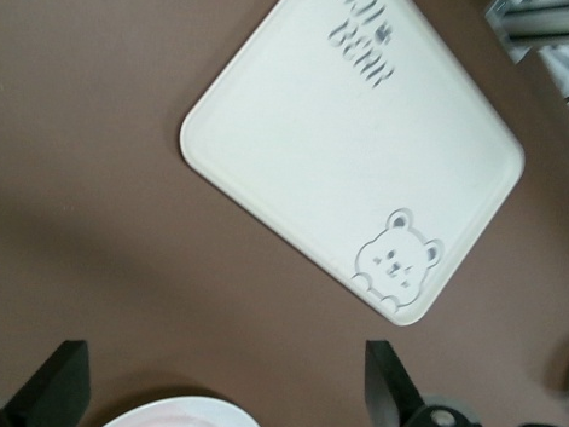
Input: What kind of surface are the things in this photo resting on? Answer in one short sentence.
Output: They are resting on a plain, smooth brown surface.
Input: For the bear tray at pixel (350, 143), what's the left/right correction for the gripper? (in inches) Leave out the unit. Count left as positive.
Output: -4.2
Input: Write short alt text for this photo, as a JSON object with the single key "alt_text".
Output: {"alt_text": "A gripper's view of a flat rounded board printed with a cartoon animal and lettering, with part of a round object near the bottom edge."}
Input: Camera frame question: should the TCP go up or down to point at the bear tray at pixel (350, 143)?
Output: up
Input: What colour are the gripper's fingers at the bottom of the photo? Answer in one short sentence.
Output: The gripper's fingers are black.
